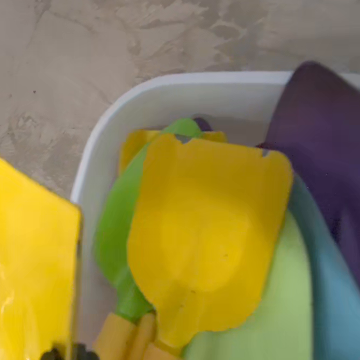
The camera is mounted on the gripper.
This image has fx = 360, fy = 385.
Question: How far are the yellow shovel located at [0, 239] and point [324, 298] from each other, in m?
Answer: about 0.135 m

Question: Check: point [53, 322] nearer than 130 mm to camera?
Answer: yes

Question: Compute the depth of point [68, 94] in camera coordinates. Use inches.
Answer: about 12.5 in

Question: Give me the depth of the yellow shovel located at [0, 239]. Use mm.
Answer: about 104 mm

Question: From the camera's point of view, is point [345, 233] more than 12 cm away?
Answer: yes

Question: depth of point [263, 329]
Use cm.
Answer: about 18.2 cm

